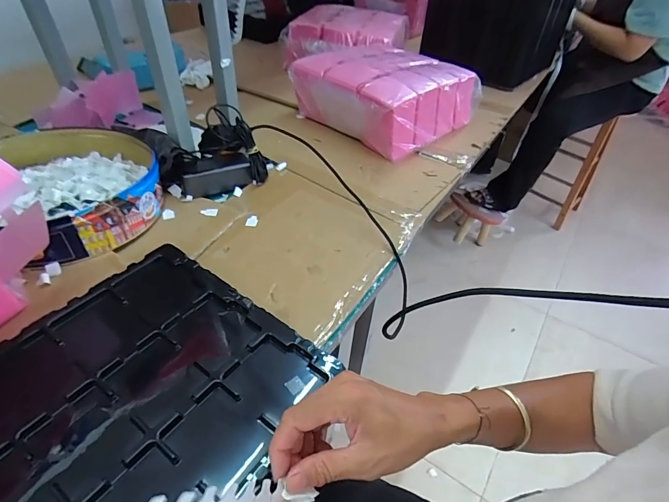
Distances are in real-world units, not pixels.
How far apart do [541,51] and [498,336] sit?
3.170 feet

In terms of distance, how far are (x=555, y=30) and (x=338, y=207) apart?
1034 millimetres

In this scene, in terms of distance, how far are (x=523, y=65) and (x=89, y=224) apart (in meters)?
1.338

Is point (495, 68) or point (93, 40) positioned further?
point (495, 68)

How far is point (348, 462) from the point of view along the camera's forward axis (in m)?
0.284

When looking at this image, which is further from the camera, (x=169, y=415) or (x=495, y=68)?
(x=495, y=68)

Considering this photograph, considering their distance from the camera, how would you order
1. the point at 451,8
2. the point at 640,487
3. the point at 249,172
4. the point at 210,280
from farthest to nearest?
the point at 451,8 → the point at 249,172 → the point at 210,280 → the point at 640,487

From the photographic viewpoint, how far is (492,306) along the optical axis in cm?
148.0

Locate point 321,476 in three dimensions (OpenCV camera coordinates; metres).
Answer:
(-0.010, 0.168, 0.283)

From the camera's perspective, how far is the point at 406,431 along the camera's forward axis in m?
0.289

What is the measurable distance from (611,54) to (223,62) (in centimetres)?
144.1

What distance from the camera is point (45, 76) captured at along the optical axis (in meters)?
0.797

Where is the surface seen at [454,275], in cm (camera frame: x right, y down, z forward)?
(52.5, 11.0, 169.5)

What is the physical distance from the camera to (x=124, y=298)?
50.1cm

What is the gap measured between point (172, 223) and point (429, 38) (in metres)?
0.948

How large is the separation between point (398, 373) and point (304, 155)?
0.915m

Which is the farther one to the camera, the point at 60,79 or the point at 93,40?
the point at 93,40

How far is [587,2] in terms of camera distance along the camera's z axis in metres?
1.603

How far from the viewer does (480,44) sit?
1.181m

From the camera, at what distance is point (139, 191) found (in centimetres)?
60.9

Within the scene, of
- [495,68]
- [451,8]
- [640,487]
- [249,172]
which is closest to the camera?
[640,487]

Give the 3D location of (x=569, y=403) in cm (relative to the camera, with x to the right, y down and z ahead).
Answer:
(22.7, 14.7, 36.8)

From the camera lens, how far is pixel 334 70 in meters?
0.827
